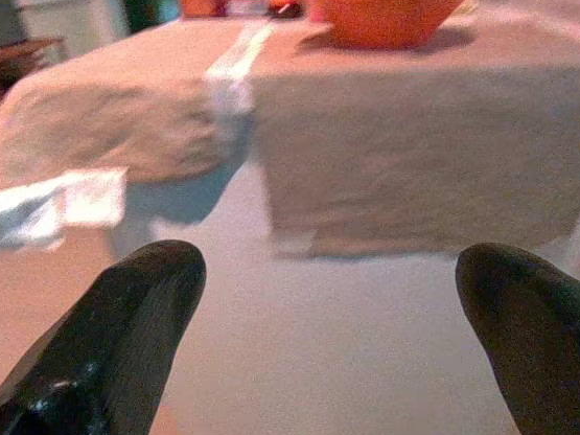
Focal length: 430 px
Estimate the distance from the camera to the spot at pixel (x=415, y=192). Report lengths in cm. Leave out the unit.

43.5

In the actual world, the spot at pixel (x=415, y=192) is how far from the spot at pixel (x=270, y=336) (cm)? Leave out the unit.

29.6

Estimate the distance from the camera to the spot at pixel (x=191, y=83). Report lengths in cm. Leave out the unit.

38.3

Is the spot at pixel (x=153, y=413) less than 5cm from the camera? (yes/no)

no

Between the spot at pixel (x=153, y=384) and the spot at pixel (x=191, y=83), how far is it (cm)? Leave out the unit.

34.7

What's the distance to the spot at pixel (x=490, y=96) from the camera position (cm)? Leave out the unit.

36.9

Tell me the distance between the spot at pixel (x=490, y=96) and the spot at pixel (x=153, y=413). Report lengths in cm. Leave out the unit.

38.2

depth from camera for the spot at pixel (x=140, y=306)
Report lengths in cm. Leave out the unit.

6.9

